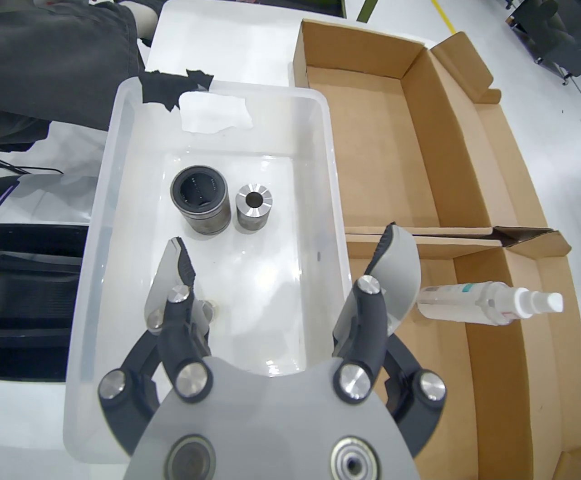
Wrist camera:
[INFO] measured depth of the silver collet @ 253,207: 24.4 cm.
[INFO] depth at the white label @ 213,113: 23.2 cm.
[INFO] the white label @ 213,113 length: 7.3 cm.
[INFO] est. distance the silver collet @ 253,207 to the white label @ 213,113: 10.9 cm.
